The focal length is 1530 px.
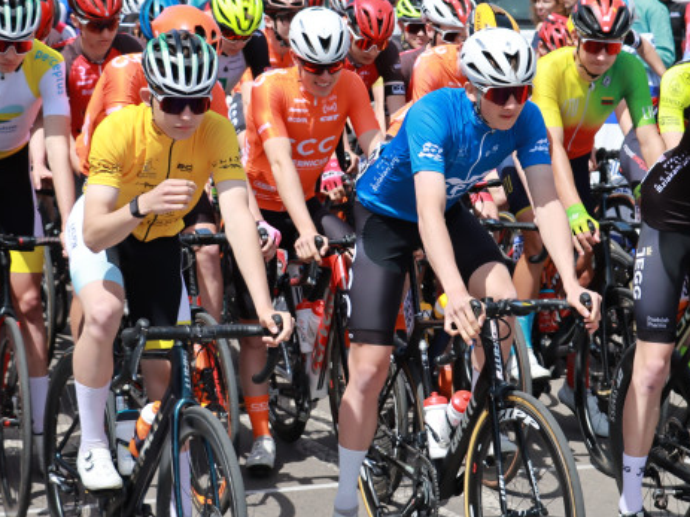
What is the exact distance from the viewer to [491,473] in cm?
546

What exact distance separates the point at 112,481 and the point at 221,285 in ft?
7.15

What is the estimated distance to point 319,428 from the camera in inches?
331

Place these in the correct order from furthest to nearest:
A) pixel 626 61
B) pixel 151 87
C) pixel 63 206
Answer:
pixel 626 61 > pixel 63 206 > pixel 151 87

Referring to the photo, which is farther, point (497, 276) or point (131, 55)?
point (131, 55)

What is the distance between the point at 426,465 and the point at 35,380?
76.5 inches

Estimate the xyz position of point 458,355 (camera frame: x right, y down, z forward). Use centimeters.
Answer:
(43, 37, 581)

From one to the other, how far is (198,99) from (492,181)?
3.55 meters

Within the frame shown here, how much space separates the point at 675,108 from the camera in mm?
7478

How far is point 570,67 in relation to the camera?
7814 mm

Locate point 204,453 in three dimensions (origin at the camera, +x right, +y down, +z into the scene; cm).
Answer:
(-46, 64, 502)

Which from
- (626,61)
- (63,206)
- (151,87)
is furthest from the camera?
(626,61)

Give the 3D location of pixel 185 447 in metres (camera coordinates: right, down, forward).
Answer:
(-0.53, 0.63, 5.12)

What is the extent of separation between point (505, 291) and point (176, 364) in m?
1.30

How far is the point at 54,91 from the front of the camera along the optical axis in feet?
23.5

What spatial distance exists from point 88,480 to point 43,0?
9.22 ft

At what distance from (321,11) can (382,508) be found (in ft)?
8.08

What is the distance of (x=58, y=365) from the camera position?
599 cm

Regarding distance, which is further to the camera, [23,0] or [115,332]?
[23,0]

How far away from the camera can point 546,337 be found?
8.11 m

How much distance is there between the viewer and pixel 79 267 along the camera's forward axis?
18.6 feet

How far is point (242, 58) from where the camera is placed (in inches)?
377

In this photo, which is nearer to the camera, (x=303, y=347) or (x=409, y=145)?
(x=409, y=145)
